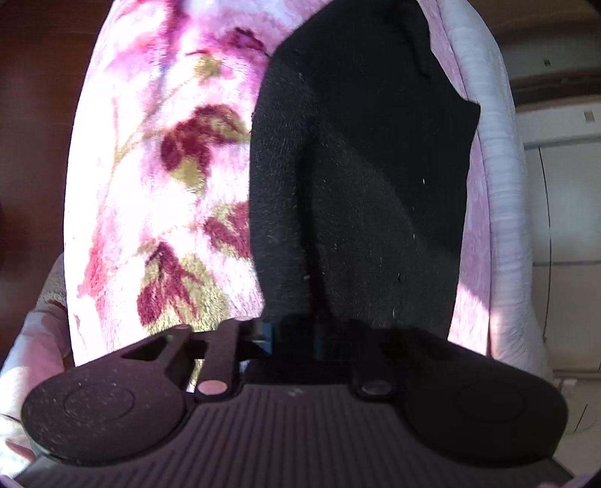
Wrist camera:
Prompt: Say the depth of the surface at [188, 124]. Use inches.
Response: 6.1 inches

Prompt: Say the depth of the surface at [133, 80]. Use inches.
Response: 5.3 inches

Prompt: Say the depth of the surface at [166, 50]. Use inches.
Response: 5.6 inches

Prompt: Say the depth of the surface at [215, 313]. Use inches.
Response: 6.1 inches

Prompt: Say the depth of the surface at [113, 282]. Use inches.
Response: 5.1 inches

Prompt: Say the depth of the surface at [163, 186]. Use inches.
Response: 5.7 inches

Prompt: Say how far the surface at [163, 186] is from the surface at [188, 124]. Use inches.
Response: 1.7 inches

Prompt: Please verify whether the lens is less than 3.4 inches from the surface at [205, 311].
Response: no

